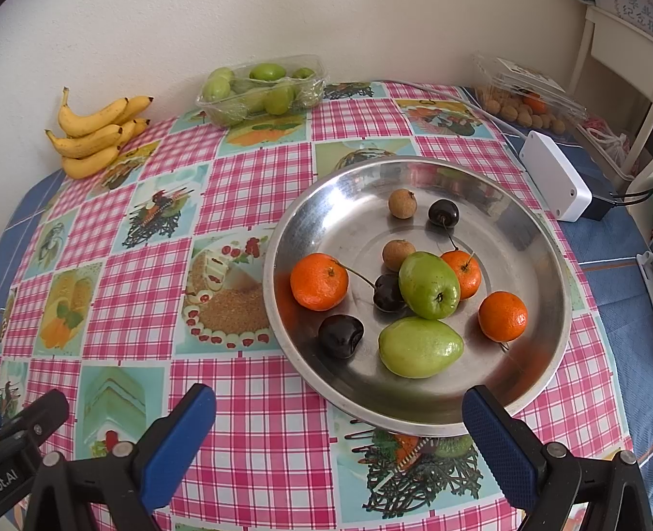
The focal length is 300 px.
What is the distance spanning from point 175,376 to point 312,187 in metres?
0.190

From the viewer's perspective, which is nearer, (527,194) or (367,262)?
(367,262)

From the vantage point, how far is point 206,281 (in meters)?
0.245

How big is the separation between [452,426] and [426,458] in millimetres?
39

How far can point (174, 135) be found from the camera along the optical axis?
0.414 metres

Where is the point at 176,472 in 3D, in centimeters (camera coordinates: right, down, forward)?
(-4.5, 5.9, 6.3)

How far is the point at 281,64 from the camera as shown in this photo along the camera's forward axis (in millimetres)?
410

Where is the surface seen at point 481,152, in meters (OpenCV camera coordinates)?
(0.189, -0.146, 0.316)

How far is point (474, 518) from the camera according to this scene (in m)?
0.122

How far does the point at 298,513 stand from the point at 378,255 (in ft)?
0.668

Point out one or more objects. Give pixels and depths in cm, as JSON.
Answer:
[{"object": "tray", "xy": [539, 258], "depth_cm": 20.4}]

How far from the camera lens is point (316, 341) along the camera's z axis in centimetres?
19.8

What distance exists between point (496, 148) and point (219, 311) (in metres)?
0.370

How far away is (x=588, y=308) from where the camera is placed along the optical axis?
0.636 ft

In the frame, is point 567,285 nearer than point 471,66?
Yes

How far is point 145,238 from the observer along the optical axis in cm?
28.6

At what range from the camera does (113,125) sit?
36.8cm

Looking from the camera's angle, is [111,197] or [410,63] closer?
[111,197]
